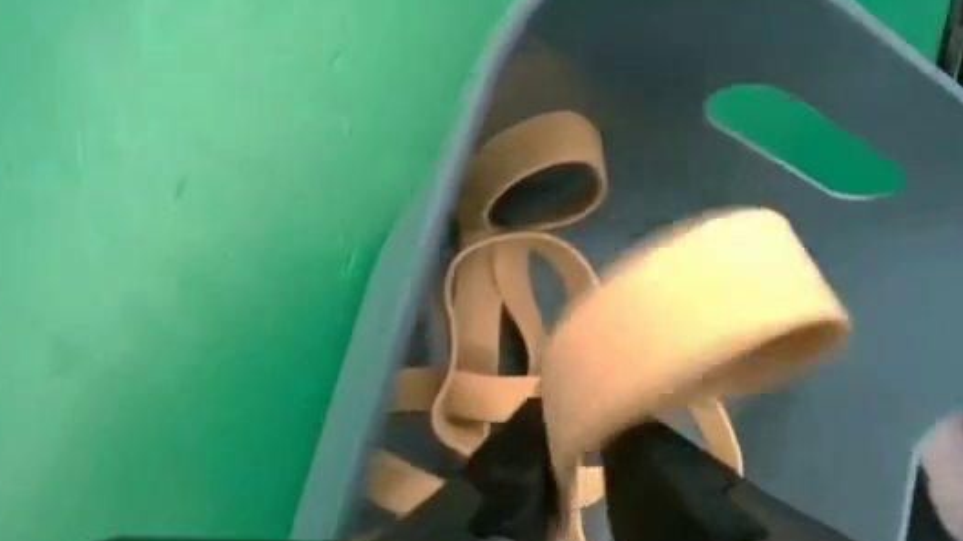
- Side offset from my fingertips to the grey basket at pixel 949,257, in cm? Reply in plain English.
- The off-center distance of the grey basket at pixel 949,257 from the gripper centerline is 11.4 cm to the right.
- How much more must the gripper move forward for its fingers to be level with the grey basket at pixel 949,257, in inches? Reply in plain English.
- The grey basket at pixel 949,257 lies ahead of the gripper tips, along the gripper axis, by 2.5 in.
